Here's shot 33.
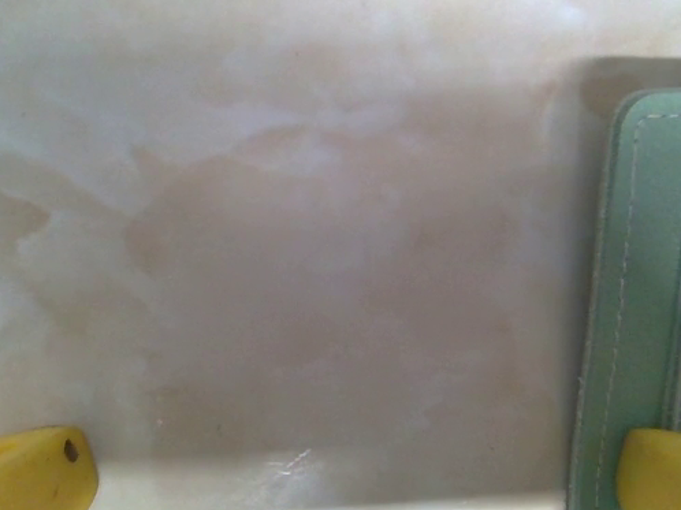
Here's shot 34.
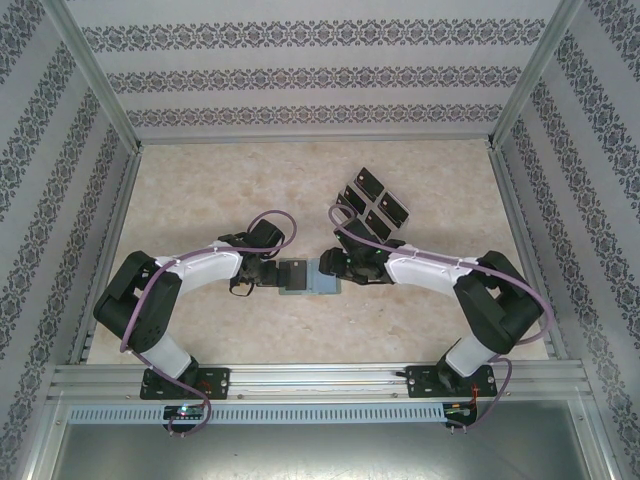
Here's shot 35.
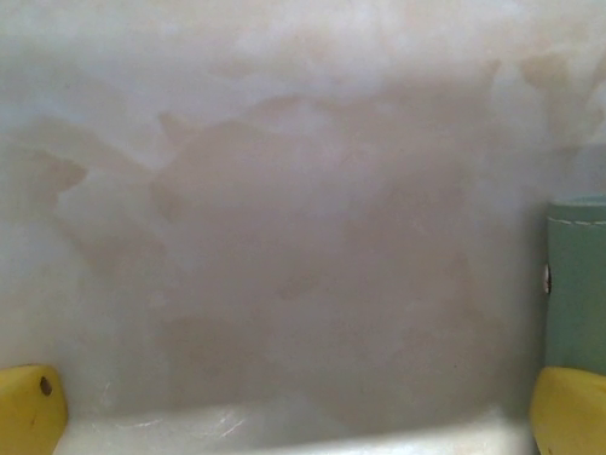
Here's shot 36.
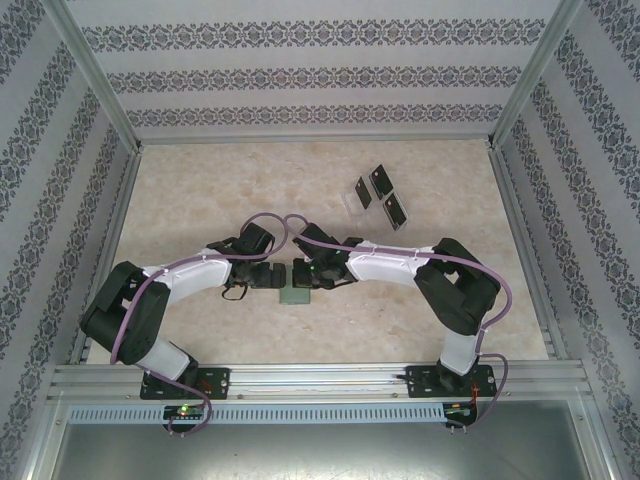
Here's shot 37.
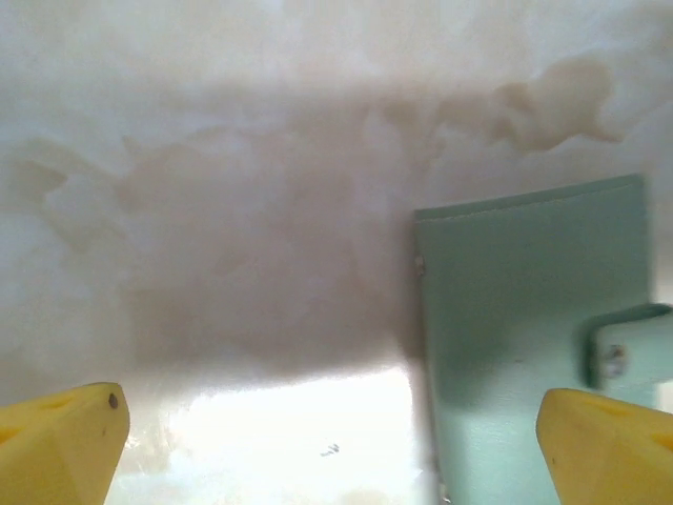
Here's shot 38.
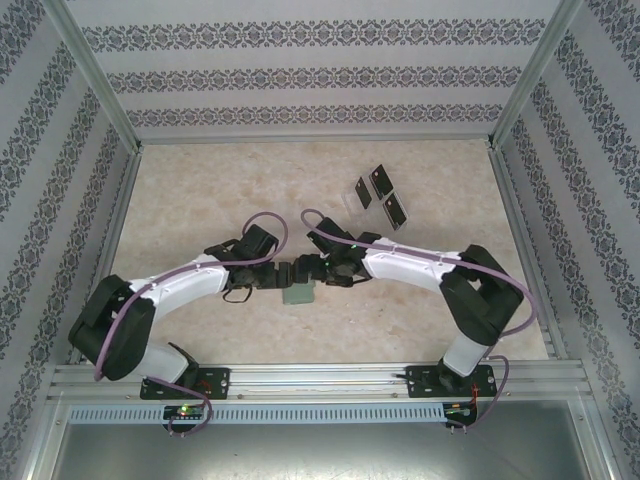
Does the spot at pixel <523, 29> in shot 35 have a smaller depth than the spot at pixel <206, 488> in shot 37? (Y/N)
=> Y
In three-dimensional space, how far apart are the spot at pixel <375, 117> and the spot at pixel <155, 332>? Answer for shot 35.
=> 60 mm
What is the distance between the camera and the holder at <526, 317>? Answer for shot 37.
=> 115 mm
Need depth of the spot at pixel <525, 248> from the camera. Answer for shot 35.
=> 100 mm
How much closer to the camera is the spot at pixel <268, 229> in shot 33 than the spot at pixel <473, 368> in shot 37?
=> 30 mm
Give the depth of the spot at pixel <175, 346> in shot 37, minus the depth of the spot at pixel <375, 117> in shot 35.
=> 23 mm
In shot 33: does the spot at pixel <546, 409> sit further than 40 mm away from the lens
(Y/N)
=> Y
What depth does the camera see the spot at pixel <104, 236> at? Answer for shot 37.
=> 107 mm
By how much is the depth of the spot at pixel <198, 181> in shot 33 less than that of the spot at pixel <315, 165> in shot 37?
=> 32 mm
